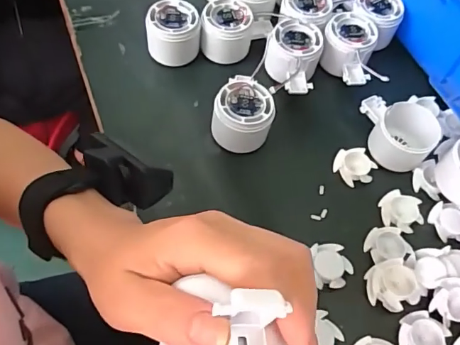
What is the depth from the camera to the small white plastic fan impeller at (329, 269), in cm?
39.9
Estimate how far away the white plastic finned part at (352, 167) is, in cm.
45.4
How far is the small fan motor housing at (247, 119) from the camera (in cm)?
44.9
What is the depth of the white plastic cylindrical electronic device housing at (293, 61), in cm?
49.2
